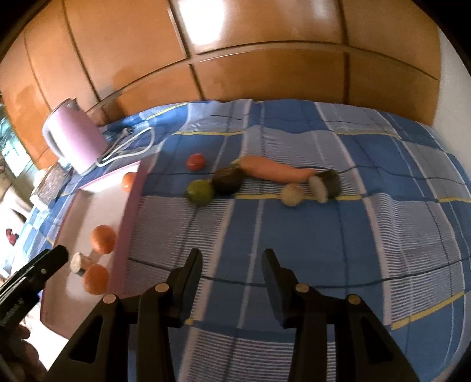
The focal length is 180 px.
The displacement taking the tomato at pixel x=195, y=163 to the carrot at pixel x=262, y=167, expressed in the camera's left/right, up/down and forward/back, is 9.5 centimetres right, 1.6 centimetres down and 4.4 centimetres back.
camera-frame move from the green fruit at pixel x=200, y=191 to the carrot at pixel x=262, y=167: 7.7 centimetres right, 3.1 centimetres up and 0.9 centimetres forward
